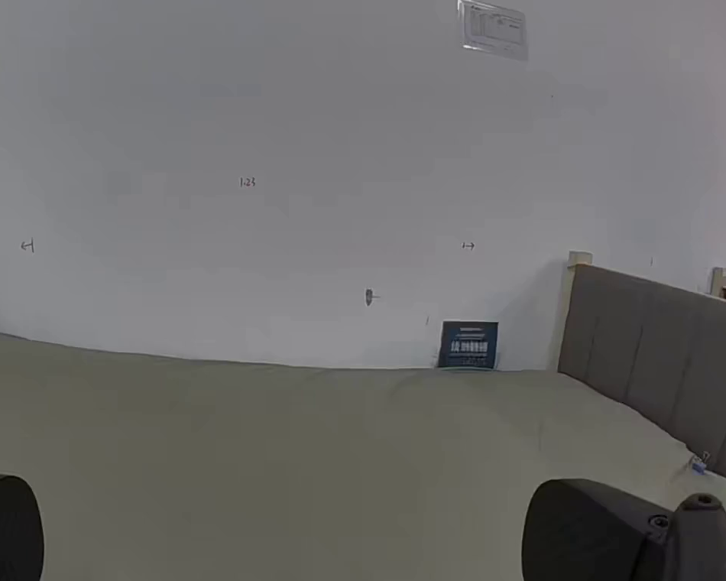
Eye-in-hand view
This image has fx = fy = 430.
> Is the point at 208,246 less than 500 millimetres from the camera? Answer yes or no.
no
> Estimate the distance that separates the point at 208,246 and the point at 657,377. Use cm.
It's about 112.0 centimetres.
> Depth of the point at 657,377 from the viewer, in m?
Estimated at 0.808 metres.
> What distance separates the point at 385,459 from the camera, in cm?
The camera is 69.8 centimetres from the point at 385,459.
